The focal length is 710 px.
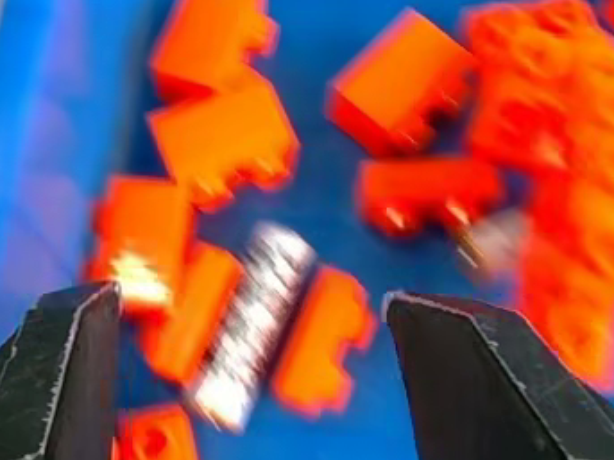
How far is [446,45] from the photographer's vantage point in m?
0.176

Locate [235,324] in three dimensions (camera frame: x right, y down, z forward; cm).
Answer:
(-1.5, 2.0, 14.7)

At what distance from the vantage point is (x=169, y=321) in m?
0.144

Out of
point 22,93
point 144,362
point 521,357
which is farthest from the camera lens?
point 144,362

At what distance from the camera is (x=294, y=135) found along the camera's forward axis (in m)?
0.175

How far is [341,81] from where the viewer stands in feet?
0.552

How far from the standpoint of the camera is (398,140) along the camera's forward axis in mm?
170

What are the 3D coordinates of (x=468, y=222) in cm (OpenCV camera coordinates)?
(3.5, -0.1, 16.4)

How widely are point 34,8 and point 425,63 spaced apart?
0.091 metres

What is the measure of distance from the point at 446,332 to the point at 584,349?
0.059 meters

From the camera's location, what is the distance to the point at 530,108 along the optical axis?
0.163 meters

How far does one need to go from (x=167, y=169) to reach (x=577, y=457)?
123mm

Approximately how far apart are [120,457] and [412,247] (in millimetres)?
80

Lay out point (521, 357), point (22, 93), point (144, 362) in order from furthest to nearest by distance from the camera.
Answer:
point (144, 362), point (22, 93), point (521, 357)

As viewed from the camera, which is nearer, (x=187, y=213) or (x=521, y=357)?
(x=521, y=357)

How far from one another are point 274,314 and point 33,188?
0.188 feet

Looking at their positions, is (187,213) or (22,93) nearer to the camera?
(22,93)

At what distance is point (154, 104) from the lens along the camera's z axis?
174 mm

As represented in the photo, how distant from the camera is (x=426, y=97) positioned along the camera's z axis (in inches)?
6.78

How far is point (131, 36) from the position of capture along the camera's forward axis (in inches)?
6.94

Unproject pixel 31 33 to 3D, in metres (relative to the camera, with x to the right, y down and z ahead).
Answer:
(-0.047, -0.034, 0.118)

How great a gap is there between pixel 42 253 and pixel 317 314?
58mm

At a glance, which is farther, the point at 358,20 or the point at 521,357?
the point at 358,20
